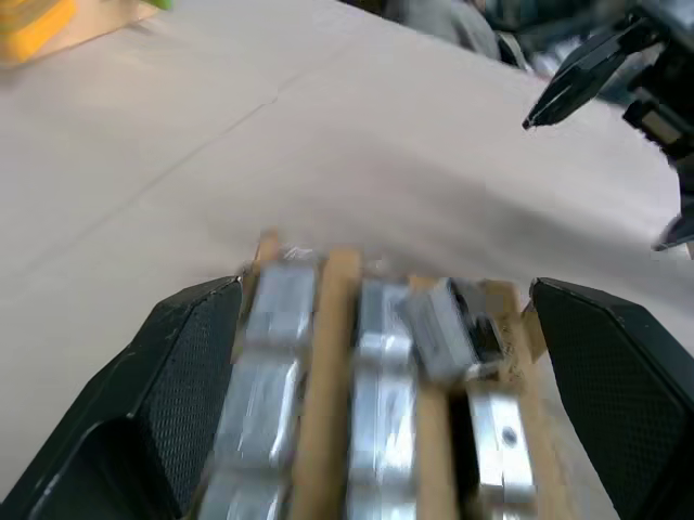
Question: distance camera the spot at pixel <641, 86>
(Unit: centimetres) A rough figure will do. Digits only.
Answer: 20

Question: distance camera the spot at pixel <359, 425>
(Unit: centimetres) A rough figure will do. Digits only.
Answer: 15

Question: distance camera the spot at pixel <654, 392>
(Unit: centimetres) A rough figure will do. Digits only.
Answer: 6

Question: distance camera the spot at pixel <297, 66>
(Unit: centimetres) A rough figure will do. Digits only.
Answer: 45

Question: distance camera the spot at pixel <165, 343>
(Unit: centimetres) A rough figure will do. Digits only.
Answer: 7

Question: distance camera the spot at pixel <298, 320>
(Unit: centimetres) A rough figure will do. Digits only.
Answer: 18

